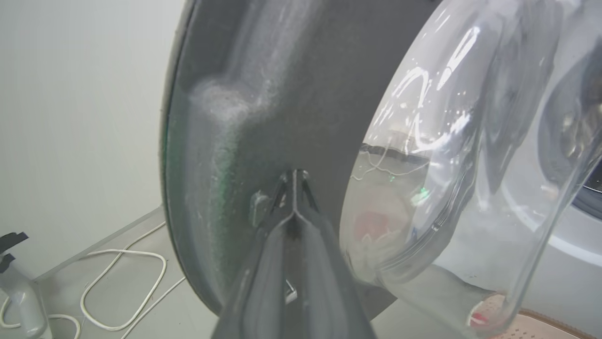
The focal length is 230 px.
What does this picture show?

A close-up from a gripper camera shows two gripper fingers in front of a large grey rounded panel with a clear, bowl-shaped piece beside it, and a white cable lying on a pale surface to the left.

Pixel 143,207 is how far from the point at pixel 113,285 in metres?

approx. 0.297 m

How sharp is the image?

Somewhat soft and blurry

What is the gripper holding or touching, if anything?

It seems to be at the grey rounded panel, but contact isn't clear

